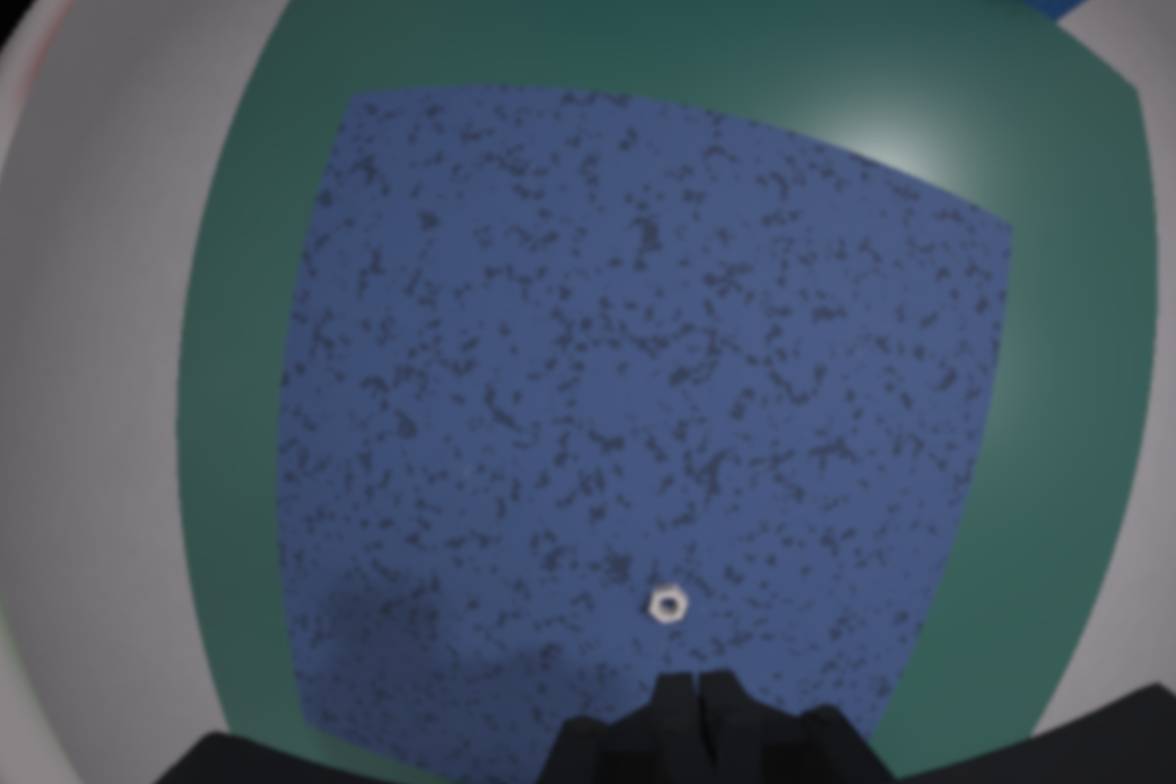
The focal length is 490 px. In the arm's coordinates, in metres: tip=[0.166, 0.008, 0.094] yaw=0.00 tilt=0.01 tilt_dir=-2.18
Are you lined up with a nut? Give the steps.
Nut: pixel (667, 593)
Where the gripper would land: (673, 548)
Error right in the picture ≈ -0.002 m
Error up in the picture ≈ -0.015 m
Picture right, in the arm's axes = (cos(yaw), sin(yaw)) = (cos(0.00), sin(0.00)) = (1.000, 0.000)
Picture up, in the arm's axes = (-sin(yaw), cos(yaw)) = (0.000, 1.000)
Move = error right × picture right + error up × picture up = -0.002 × (1.000, 0.000) + (-0.015) × (0.000, 1.000) = (-0.002, -0.015) m
Goal = tip + move = (0.166, 0.008) + (-0.002, -0.015) = (0.164, -0.007) m
Length of the move = √((-0.002)² + (-0.015)²) = 0.015 m
Lined up (within 0.02 m)? 0.015 < 0.02, so yes
